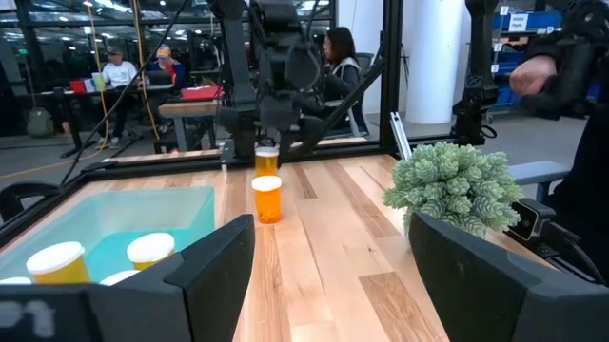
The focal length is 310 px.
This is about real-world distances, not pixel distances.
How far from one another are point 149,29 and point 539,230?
4.341 meters

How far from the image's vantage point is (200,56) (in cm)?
380.0

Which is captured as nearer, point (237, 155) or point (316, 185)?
point (316, 185)

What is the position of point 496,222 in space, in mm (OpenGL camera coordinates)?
(194, -49, -314)

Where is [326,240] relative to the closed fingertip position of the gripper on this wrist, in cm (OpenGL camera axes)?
(1.8, -7.6, -33.4)

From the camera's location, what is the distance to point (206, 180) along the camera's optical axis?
0.689m

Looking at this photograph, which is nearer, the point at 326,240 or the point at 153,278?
the point at 153,278

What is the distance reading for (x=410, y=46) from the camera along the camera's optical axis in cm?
390.9

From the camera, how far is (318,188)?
0.617 metres

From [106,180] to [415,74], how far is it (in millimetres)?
3966

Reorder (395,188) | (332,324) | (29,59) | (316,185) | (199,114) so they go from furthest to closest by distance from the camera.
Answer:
(29,59) → (199,114) → (316,185) → (395,188) → (332,324)

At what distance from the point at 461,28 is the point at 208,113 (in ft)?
10.859

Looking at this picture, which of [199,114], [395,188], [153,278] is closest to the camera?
[153,278]

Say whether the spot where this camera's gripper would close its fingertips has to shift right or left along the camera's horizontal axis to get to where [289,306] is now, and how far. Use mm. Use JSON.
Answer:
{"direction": "left", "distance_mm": 29}

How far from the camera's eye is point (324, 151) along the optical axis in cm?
80.5

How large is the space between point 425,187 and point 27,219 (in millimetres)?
646

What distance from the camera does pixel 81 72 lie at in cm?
374.0

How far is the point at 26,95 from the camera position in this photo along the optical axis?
3717 millimetres

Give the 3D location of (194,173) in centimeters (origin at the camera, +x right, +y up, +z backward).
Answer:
(-26.8, 0.4, -73.2)

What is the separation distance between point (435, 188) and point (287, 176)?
39.7 centimetres

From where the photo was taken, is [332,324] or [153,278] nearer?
[153,278]

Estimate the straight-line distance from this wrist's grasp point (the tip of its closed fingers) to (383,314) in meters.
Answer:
0.247

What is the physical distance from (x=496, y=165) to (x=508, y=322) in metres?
0.326

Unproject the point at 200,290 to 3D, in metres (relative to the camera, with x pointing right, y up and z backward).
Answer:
(-0.023, -0.025, -0.066)

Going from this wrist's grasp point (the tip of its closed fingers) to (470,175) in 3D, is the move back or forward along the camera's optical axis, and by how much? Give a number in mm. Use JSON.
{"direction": "forward", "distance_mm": 218}

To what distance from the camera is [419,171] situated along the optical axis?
1.132 feet

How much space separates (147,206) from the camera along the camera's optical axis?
45.7 cm
